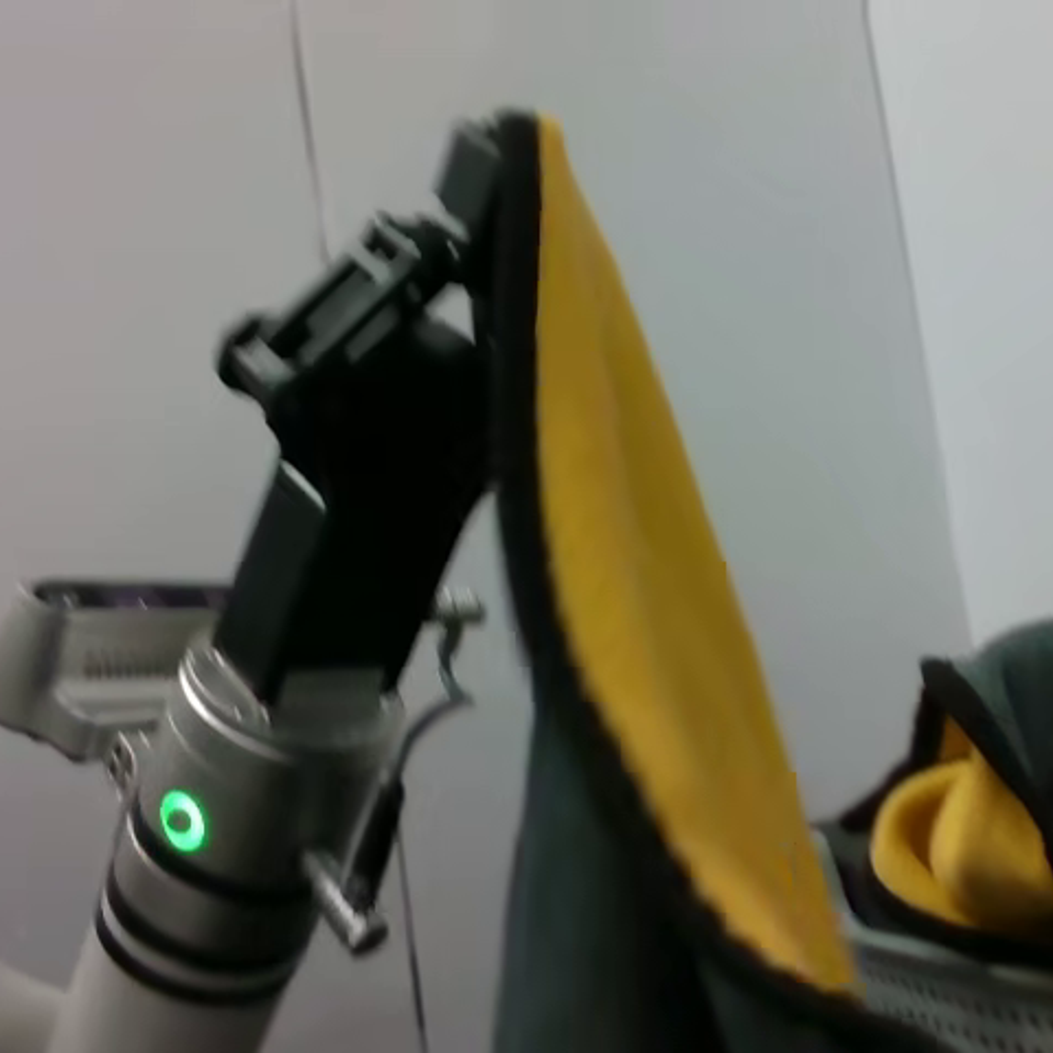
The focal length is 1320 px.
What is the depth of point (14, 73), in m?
0.749
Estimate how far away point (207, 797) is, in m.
0.373
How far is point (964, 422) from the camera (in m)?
0.885
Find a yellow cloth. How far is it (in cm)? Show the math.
Pixel: (955, 843)
Endpoints: (902, 783), (1028, 938)
Apparent span = √((1028 - 902)² + (938 - 783)²) = 200 px
Real span ≈ 6.2 cm
Depth = focal length × real span / apparent span = 1320 × 6.2 / 200 = 40.9 cm
